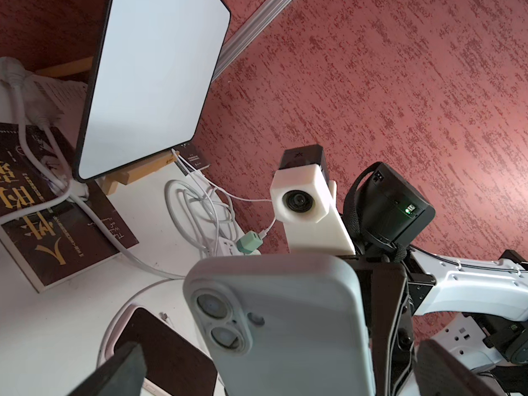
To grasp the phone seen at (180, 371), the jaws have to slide left.
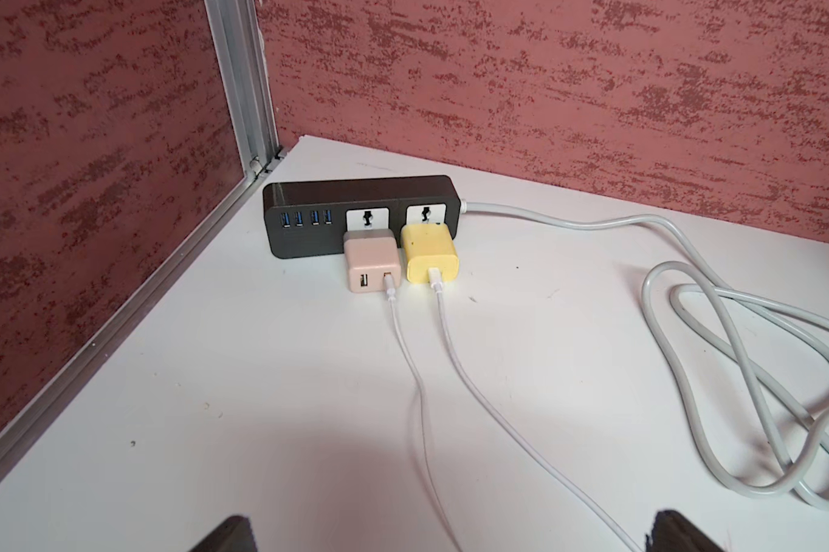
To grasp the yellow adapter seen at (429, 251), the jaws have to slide left.
